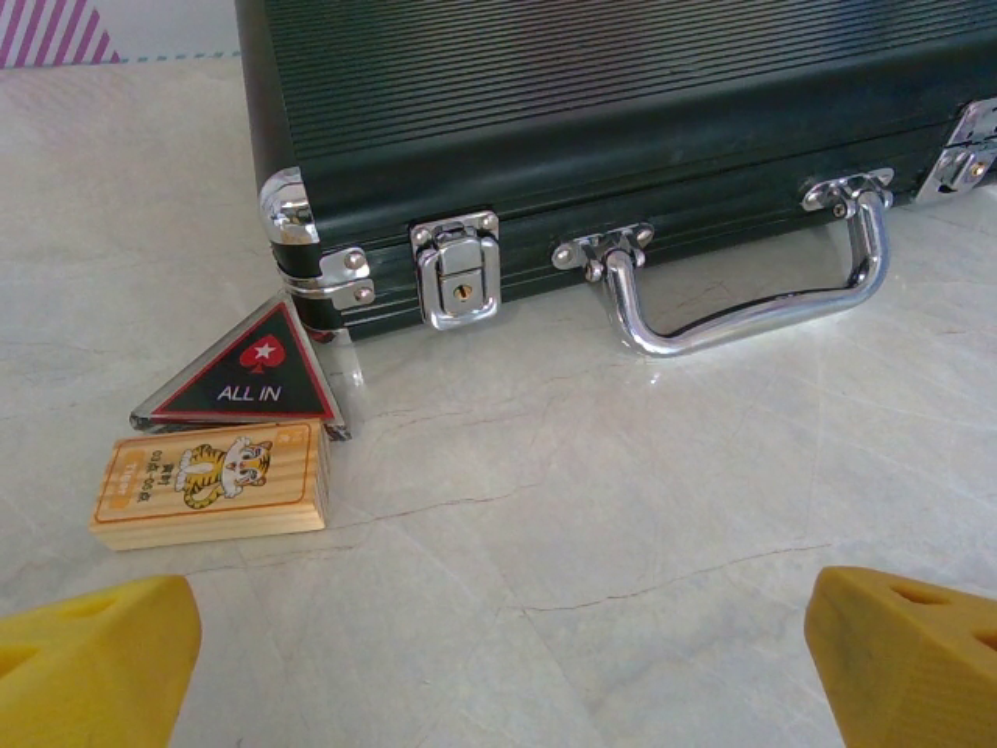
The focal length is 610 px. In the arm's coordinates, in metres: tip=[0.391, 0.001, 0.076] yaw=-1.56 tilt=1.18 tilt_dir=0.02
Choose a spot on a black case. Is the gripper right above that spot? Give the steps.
Black case: pixel (623, 141)
Where the gripper would land: (506, 711)
Offset right in the image: about 0.037 m
Offset up in the image: about 0.138 m
Image right, in the arm's axes = (cos(yaw), sin(yaw)) = (cos(-1.56), sin(-1.56)) = (0.011, -1.000)
Image up, in the arm's axes = (-sin(yaw), cos(yaw)) = (1.000, 0.011)
Move = offset right * image right + offset up * image up = 0.037 * (0.011, -1.000) + 0.138 * (1.000, 0.011) = (0.138, -0.035) m
Target = tip + move = (0.391, 0.001) + (0.138, -0.035) = (0.529, -0.034) m
Length of the move = sqrt(0.138^2 + (-0.035)^2) = 0.142 m
Lined up (within 0.02 m)? 0.142 >= 0.02, so no
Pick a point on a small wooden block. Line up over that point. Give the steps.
Small wooden block: pixel (211, 486)
Where the gripper would land: (506, 711)
Offset right in the image: about -0.079 m
Offset up in the image: about 0.052 m
Image right, in the arm's axes = (cos(yaw), sin(yaw)) = (cos(-1.56), sin(-1.56)) = (0.011, -1.000)
Image up, in the arm's axes = (-sin(yaw), cos(yaw)) = (1.000, 0.011)
Move = offset right * image right + offset up * image up = -0.079 * (0.011, -1.000) + 0.052 * (1.000, 0.011) = (0.051, 0.080) m
Target = tip + move = (0.391, 0.001) + (0.051, 0.080) = (0.442, 0.081) m
Length of the move = sqrt(0.051^2 + 0.080^2) = 0.095 m
Lined up before moving (within 0.02 m)? 0.095 >= 0.02, so no
